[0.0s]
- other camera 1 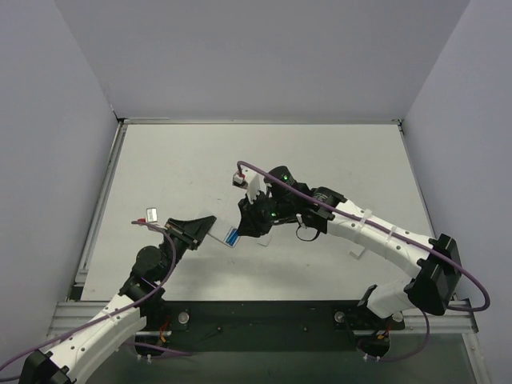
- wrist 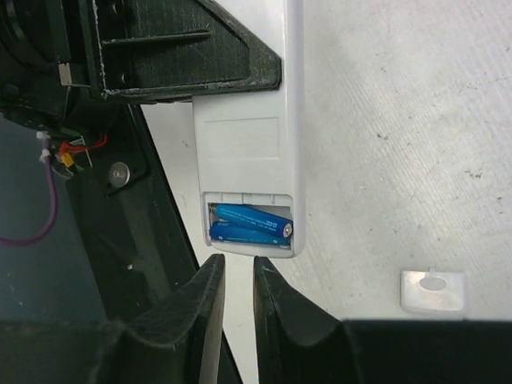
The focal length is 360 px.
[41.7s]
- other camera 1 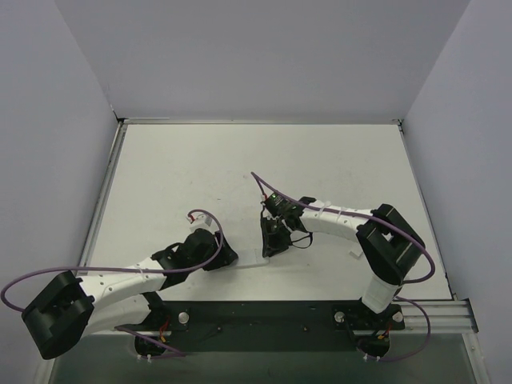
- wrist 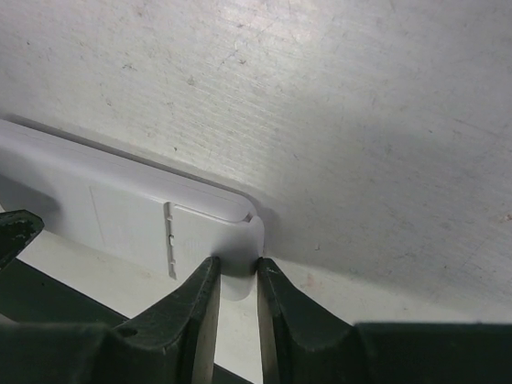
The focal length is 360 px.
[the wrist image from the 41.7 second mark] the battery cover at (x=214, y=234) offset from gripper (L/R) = left: 0.3 inches
